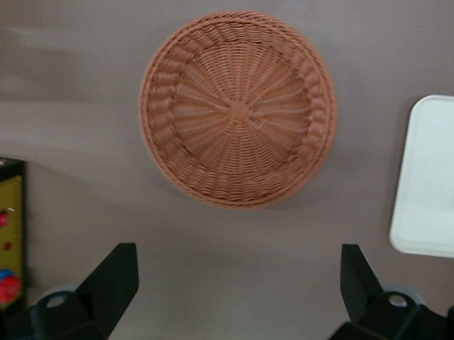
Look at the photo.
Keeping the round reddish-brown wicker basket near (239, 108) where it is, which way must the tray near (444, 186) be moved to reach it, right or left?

left

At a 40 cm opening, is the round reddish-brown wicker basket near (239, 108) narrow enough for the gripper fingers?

Yep

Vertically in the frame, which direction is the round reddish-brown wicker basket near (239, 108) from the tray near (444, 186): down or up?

up

